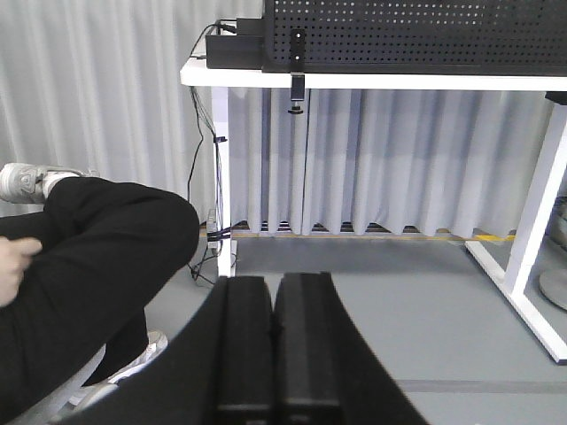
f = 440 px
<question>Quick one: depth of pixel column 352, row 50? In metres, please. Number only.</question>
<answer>0.967</answer>
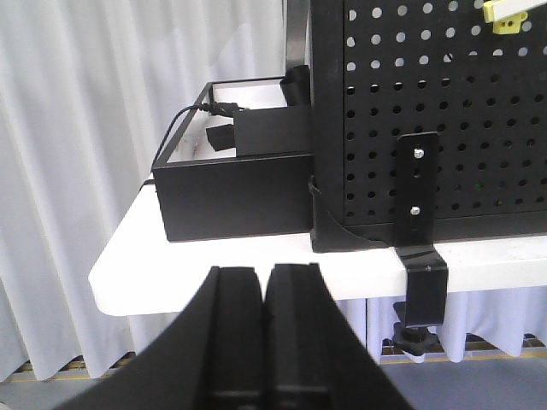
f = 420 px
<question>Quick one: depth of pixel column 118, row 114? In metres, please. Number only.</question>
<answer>1.079</answer>
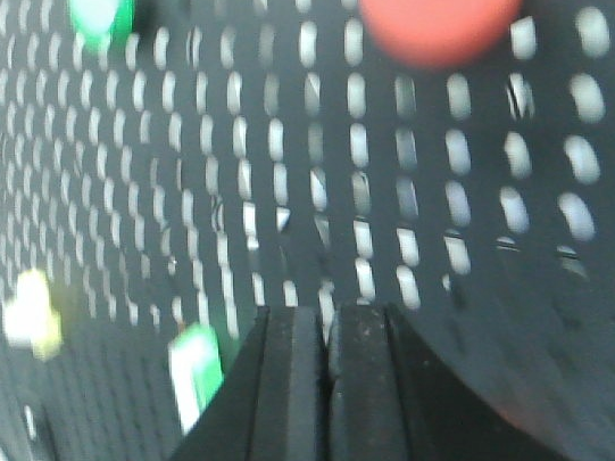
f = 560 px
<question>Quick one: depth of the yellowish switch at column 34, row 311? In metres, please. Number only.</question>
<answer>0.320</answer>
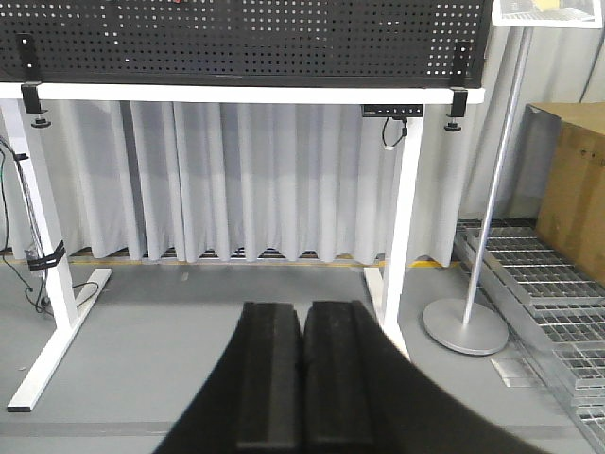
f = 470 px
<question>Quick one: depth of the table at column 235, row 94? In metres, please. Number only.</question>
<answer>0.984</answer>
